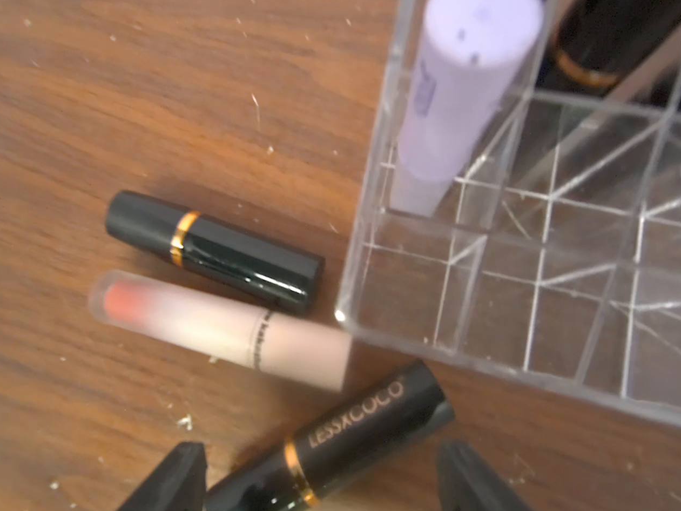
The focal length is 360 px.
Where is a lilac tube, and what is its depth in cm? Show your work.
Location: (465, 74)
Edges: (413, 67), (498, 107)
Size in pixels = sqrt((498 - 413)^2 + (107 - 67)^2) = 94 px
True size: about 1.8 cm
Distance from the camera = focal length * true size / size in pixels = 360 * 1.8 / 94 = 6.9 cm
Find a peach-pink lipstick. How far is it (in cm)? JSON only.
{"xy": [224, 328], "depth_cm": 12.3}
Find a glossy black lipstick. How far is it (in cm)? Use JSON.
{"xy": [329, 457], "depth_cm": 10.9}
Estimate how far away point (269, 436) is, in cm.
13.1
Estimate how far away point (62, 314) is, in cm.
15.1
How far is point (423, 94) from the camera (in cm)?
7.5
